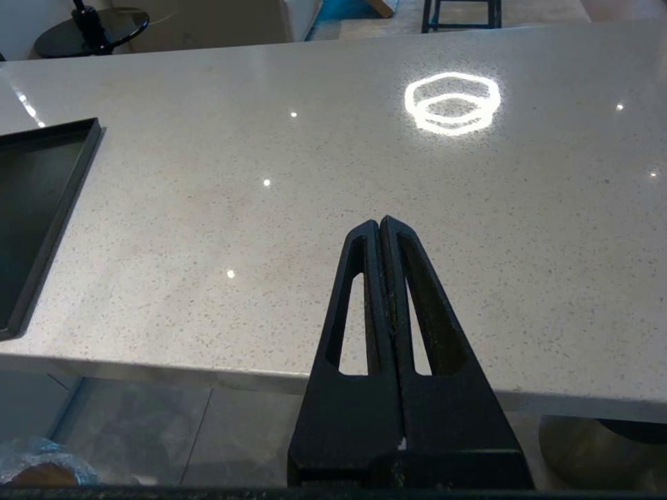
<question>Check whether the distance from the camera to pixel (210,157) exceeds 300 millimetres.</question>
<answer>Yes.</answer>
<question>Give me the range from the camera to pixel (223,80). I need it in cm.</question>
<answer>69.2 centimetres.</answer>
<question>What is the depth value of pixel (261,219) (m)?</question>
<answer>0.468 metres.</answer>
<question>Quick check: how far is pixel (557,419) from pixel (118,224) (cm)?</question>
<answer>95.2 centimetres.</answer>
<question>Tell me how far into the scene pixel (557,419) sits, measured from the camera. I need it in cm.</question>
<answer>95.6 centimetres.</answer>
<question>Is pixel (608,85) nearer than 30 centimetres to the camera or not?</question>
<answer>No.</answer>
